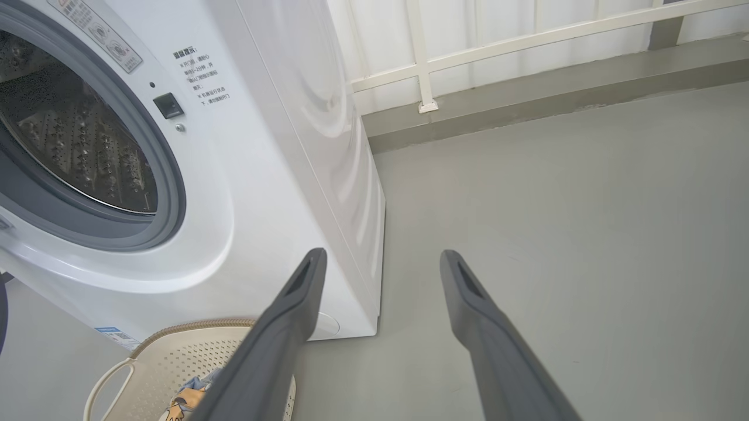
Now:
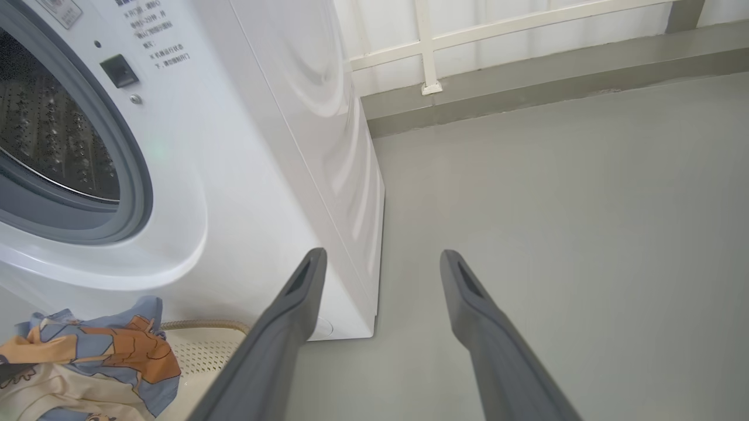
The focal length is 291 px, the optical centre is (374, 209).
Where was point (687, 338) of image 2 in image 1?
[662, 329]
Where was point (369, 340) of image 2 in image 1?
[373, 338]
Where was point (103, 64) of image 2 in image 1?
[155, 100]
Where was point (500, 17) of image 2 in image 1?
[490, 40]
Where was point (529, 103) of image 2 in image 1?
[519, 119]
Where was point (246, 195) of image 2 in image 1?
[268, 205]
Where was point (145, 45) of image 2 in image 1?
[194, 88]
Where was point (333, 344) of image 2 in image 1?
[339, 343]
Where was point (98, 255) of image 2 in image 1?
[130, 261]
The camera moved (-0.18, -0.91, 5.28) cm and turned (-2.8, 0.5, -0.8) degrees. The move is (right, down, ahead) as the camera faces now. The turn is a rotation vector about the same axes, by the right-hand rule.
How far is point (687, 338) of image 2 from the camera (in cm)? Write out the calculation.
Match in image 1: (662, 329)
Lens distortion: too large to triangulate
Depth by eye ≈ 35.5 cm
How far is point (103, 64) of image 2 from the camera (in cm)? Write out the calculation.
Match in image 1: (155, 100)
Lens distortion: too large to triangulate
Depth by eye ≈ 21.6 cm
